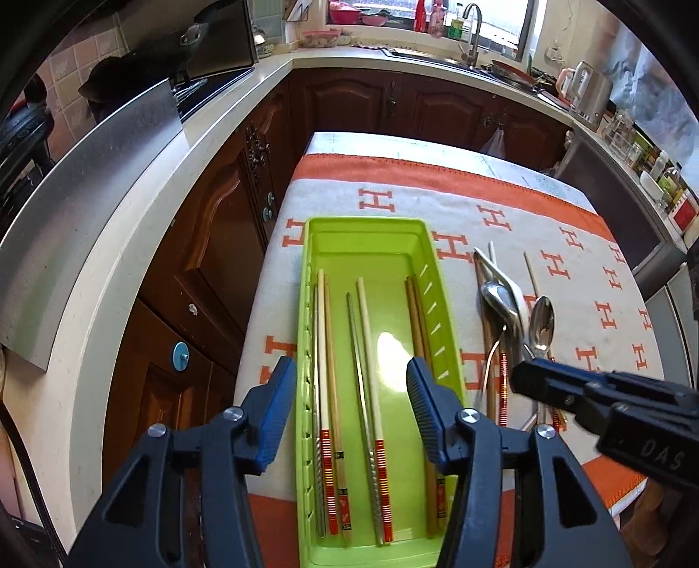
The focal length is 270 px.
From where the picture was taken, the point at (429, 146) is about 17.5 in away.
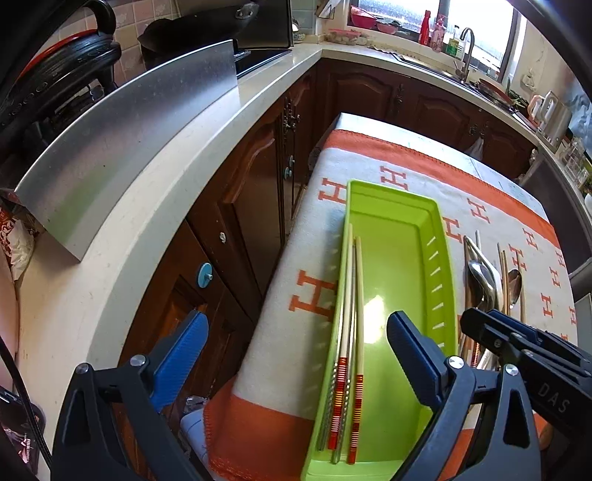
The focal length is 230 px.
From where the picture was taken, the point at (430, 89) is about 23.4 in away.
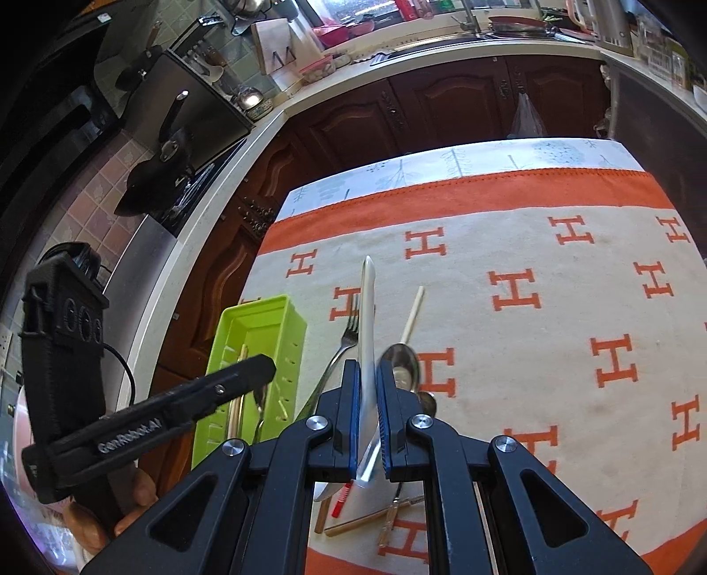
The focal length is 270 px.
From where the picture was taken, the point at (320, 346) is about 11.6 in away.
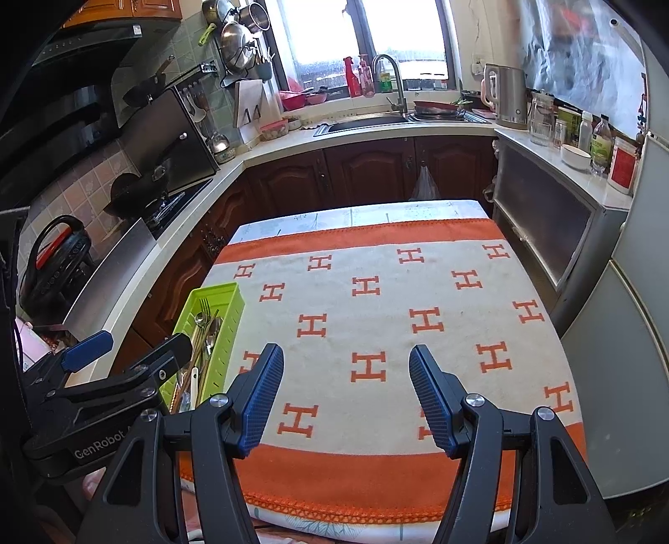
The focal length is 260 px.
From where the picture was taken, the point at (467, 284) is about 15.8 in away.
